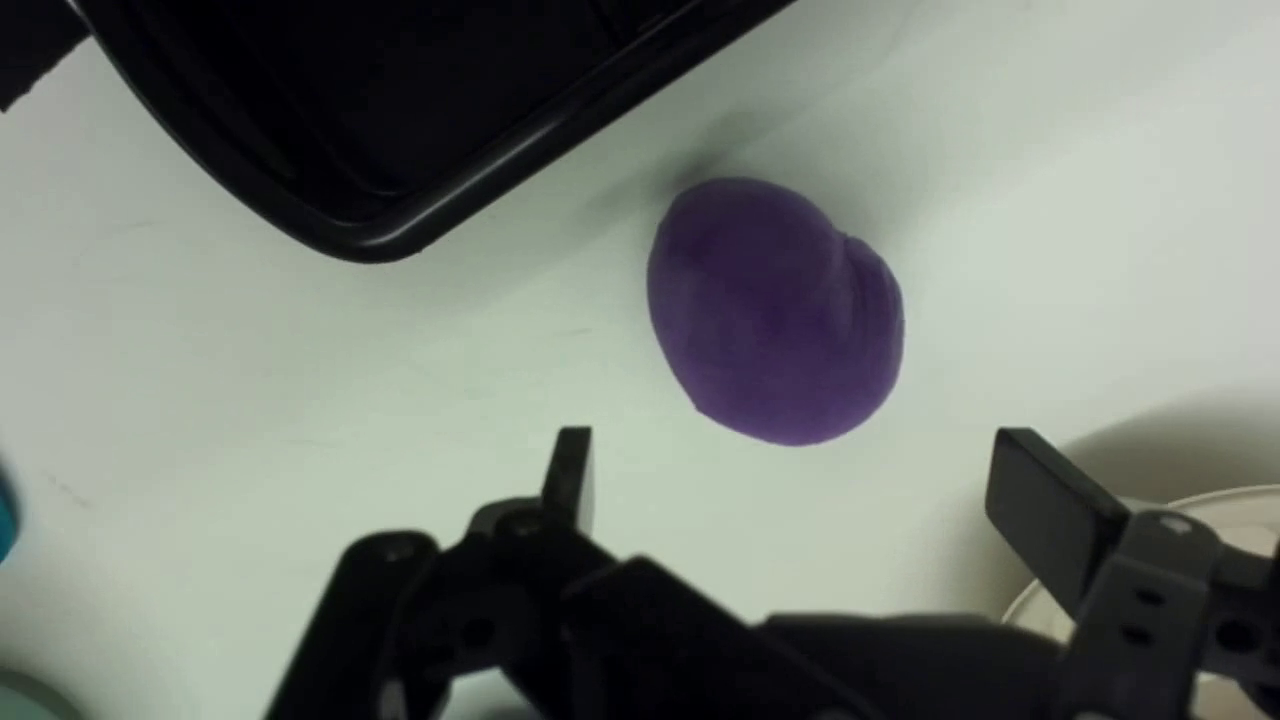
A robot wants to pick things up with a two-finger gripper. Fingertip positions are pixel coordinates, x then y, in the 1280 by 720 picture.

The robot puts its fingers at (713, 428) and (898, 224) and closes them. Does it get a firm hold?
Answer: Yes

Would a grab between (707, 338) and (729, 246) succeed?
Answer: No

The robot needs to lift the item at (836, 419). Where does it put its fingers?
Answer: [[627, 325], [930, 282]]

